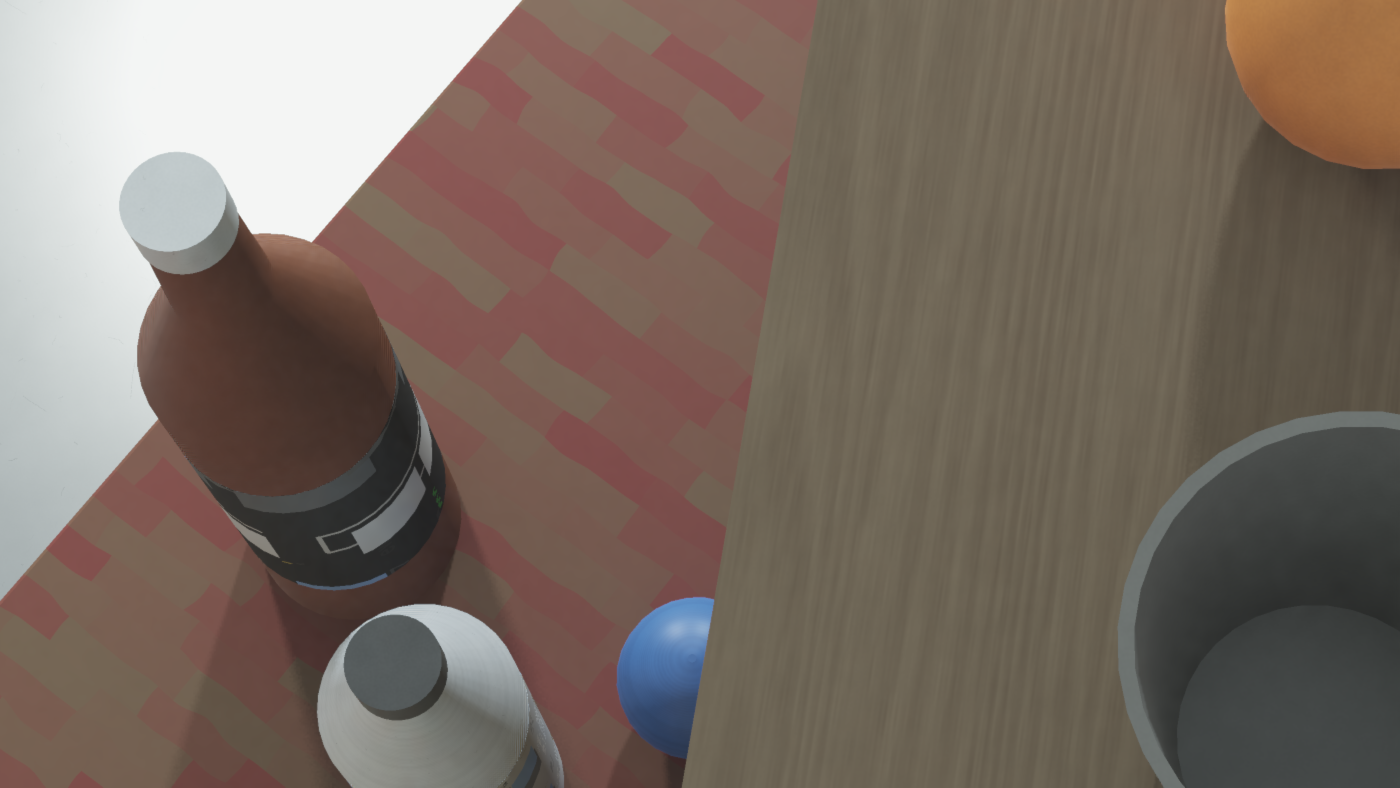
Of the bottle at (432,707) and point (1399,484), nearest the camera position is point (1399,484).
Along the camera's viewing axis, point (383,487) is 40 inches out.
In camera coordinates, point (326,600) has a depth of 43 inches.
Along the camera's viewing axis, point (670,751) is 42 inches out.
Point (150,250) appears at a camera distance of 33 inches.
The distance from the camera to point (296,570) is 42 inches.
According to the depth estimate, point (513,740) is 38 inches from the camera.
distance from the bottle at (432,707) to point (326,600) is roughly 6 inches
